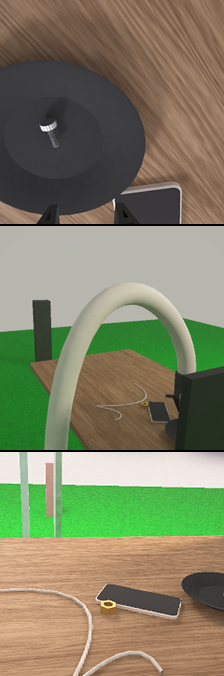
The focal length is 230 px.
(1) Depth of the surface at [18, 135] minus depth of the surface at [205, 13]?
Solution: 2.9 cm.
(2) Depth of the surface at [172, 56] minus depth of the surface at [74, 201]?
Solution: -4.5 cm.
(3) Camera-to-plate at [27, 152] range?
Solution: 21.7 cm.
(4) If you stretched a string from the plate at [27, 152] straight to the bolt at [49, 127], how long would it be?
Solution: 4.7 cm.
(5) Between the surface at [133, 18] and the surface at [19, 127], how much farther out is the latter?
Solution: 2.9 cm.
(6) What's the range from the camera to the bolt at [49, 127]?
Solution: 19.1 cm.
